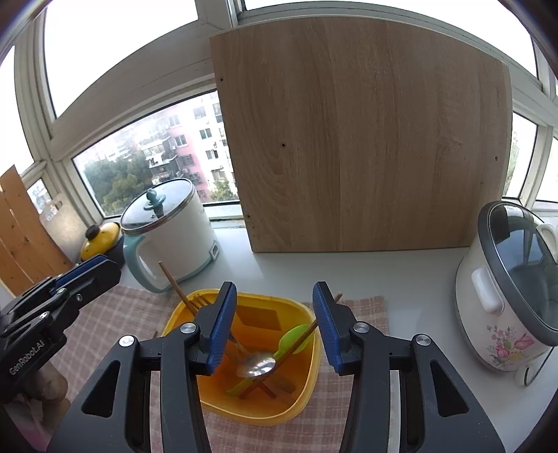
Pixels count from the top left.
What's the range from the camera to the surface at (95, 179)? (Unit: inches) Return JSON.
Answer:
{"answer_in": 21.1}
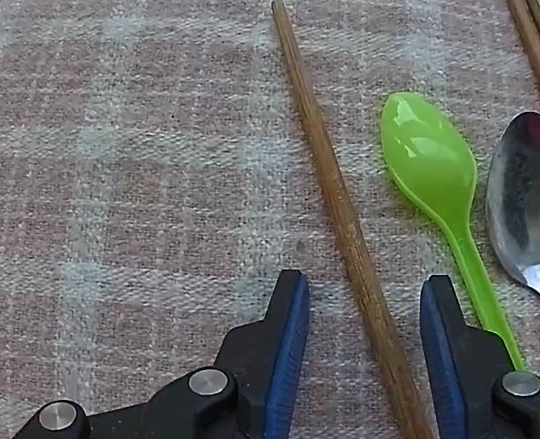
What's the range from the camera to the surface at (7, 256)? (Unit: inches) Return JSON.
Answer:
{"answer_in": 5.1}
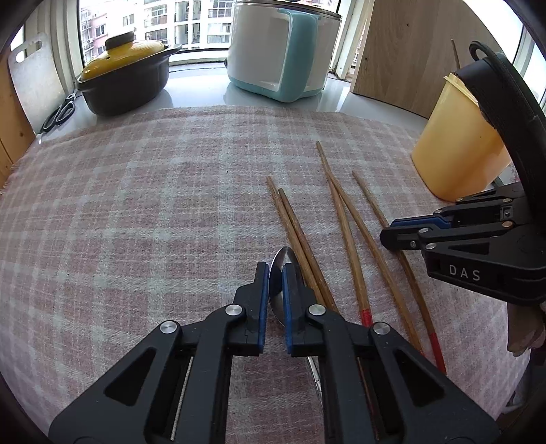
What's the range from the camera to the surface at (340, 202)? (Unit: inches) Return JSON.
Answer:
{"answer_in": 6.8}
